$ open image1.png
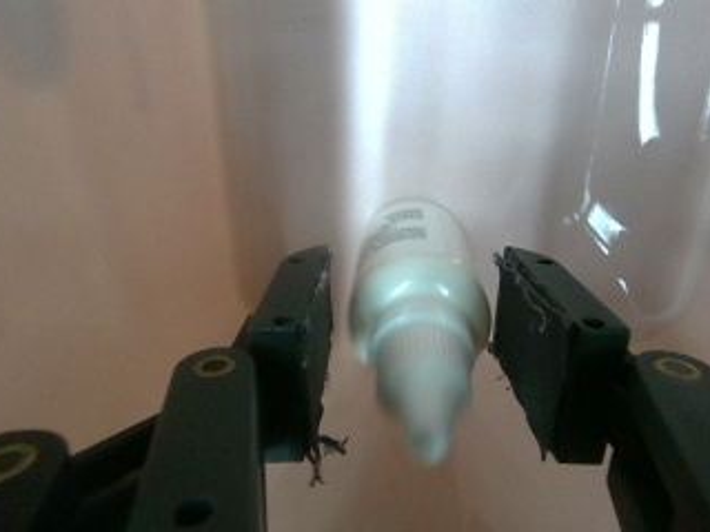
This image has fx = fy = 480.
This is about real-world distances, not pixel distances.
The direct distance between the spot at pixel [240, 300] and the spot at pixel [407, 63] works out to 87 mm.
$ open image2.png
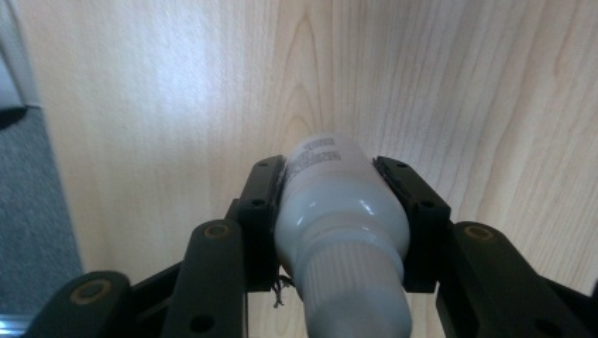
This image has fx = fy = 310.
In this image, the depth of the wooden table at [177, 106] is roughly 152 mm.
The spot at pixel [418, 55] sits 148 mm from the camera.
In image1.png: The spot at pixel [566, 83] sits 121 mm from the camera.
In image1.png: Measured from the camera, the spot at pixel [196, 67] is 127 mm away.
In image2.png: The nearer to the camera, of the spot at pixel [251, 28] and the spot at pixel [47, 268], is the spot at pixel [251, 28].
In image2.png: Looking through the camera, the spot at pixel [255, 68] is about 147 mm away.
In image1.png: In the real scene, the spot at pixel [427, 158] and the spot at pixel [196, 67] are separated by 66 mm, point to point.
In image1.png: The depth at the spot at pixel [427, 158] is 132 mm.
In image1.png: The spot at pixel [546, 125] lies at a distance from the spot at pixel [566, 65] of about 15 mm.
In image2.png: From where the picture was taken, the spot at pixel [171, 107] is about 152 mm away.
